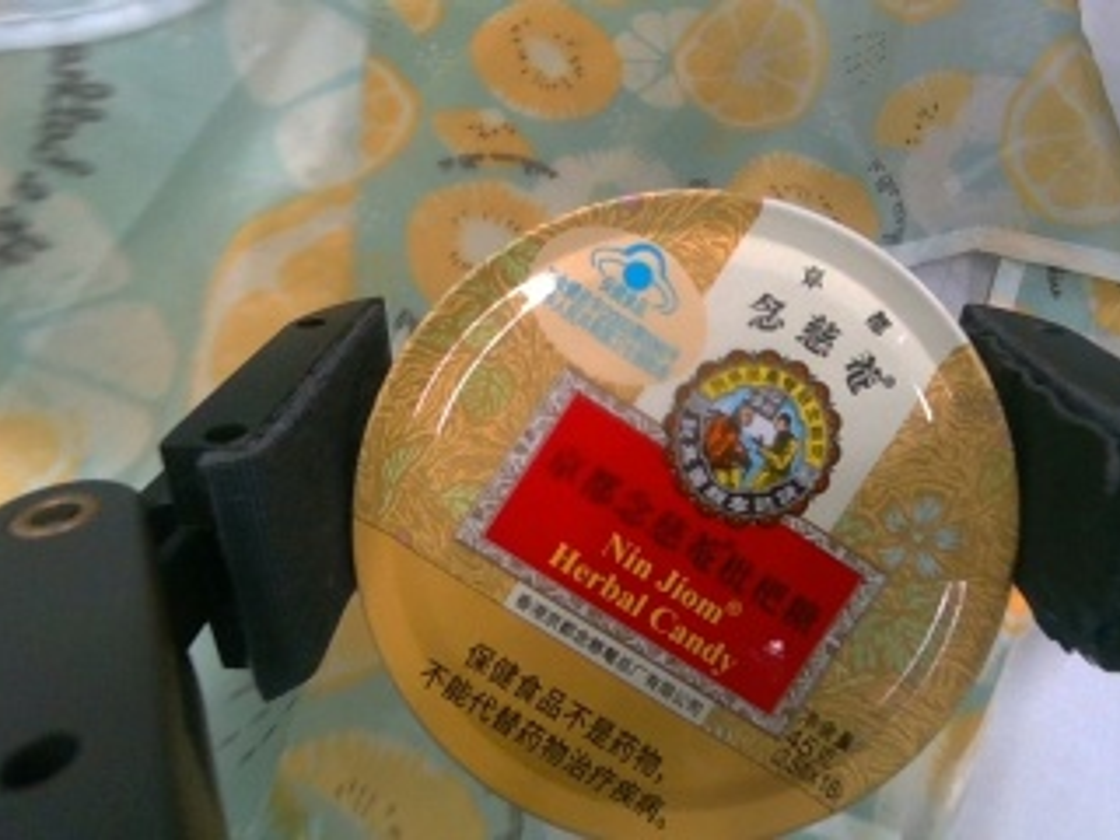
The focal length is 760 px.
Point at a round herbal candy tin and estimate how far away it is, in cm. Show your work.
Location: (687, 467)
Edge pixels: (358, 514), (1016, 514)
Apparent size = 1016 - 358 = 658 px
Physical size: about 6.2 cm
Depth = focal length * physical size / apparent size = 760 * 6.2 / 658 = 7.2 cm
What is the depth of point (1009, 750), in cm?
18.7
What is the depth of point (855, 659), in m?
0.072
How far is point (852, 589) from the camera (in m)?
0.072
